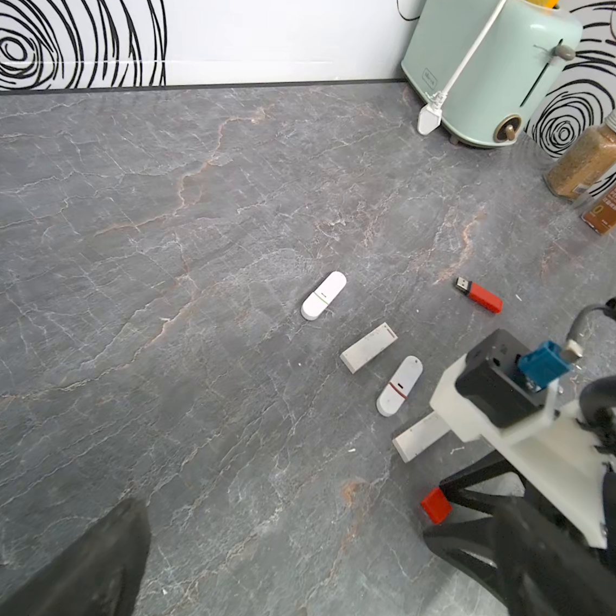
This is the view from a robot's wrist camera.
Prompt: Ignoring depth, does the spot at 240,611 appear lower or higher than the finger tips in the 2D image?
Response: lower

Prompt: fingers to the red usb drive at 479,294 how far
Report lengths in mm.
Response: 344

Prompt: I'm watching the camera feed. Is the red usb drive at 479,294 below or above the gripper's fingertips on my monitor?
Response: above

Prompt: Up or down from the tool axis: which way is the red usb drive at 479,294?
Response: down

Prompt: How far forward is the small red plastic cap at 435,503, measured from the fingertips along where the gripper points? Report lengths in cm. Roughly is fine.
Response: 11

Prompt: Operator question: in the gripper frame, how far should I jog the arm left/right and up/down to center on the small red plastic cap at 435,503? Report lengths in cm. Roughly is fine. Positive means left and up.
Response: [-8, -15]

